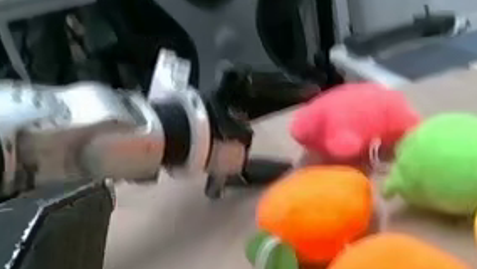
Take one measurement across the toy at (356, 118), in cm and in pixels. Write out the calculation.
Actual size ~ 8.2 cm
Opposite edges: (320, 156), (387, 88)
Size in pixels = sqrt((387 - 320)**2 + (156 - 88)**2) = 95 px
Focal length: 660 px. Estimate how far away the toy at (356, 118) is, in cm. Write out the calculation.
Depth = focal length * actual size / size in pixels = 660 * 8.2 / 95 = 57.0 cm
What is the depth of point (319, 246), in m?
0.404
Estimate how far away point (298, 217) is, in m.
0.409
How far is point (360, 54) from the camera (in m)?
1.159
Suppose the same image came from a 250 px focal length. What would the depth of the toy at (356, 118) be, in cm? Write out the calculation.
Depth = focal length * actual size / size in pixels = 250 * 8.2 / 95 = 21.6 cm
